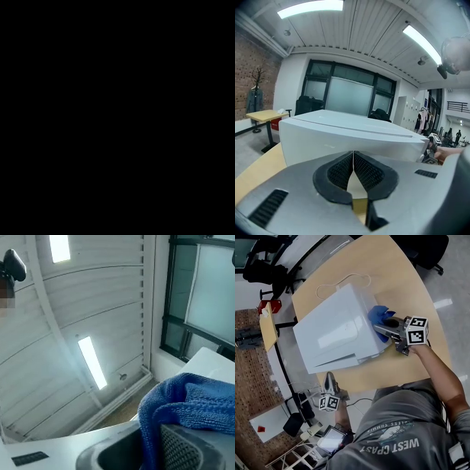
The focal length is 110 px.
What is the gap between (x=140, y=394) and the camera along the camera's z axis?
3.47 m

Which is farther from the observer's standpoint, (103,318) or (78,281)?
(103,318)

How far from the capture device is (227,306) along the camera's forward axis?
139.9cm

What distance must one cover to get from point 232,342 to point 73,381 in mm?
3363

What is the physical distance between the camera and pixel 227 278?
1.21 m

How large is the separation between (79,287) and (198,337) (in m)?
2.52

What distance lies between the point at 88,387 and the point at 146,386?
201.2 centimetres

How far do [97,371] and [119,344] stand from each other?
89.7 centimetres

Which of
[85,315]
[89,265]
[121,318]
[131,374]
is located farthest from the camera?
[131,374]

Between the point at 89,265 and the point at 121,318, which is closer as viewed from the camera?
the point at 89,265

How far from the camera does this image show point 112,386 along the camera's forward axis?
332.8 cm

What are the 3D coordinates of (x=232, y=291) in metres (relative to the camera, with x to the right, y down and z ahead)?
(1.838, -1.147, 1.230)

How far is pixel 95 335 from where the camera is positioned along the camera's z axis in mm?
2303

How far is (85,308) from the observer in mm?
1956

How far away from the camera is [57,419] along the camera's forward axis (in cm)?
253.4

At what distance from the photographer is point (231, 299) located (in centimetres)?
129.7

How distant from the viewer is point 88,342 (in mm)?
1838

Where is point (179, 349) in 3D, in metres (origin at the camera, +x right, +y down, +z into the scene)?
(1.604, -0.115, 2.720)

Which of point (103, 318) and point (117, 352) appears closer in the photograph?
point (103, 318)

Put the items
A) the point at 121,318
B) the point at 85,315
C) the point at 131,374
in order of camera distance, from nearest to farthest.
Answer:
the point at 85,315
the point at 121,318
the point at 131,374

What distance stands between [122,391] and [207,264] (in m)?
4.04

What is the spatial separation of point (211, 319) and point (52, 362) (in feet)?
10.16

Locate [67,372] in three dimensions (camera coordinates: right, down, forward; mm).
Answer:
(-984, 375, 2280)
